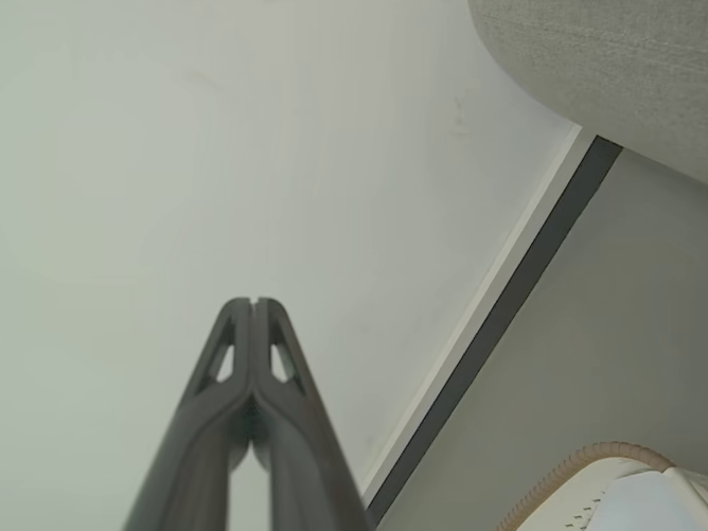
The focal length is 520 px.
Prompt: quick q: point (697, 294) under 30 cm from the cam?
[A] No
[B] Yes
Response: [A] No

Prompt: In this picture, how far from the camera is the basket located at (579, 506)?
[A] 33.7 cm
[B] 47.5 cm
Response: [B] 47.5 cm

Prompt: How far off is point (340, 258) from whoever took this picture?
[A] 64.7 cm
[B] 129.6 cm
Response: [A] 64.7 cm

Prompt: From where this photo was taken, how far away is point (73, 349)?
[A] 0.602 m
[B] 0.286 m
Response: [A] 0.602 m

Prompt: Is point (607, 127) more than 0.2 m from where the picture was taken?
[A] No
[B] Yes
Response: [B] Yes

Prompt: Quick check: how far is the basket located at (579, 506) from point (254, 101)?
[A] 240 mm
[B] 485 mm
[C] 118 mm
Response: [B] 485 mm

